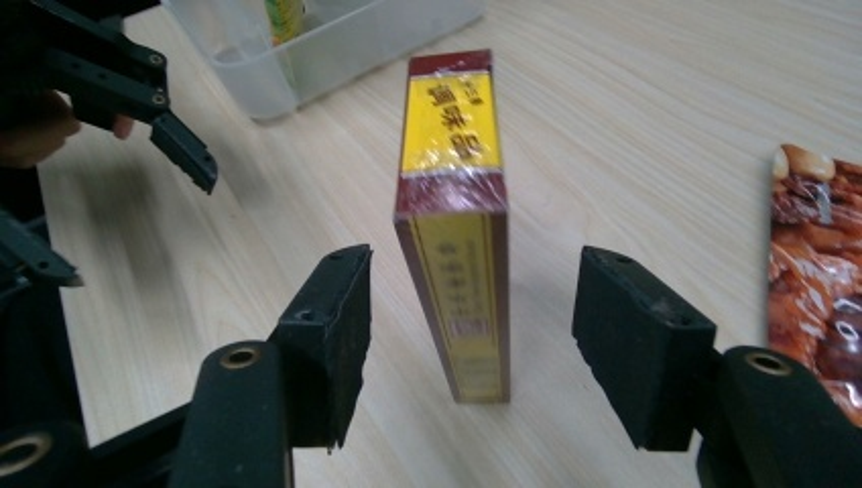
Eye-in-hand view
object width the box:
24 mm
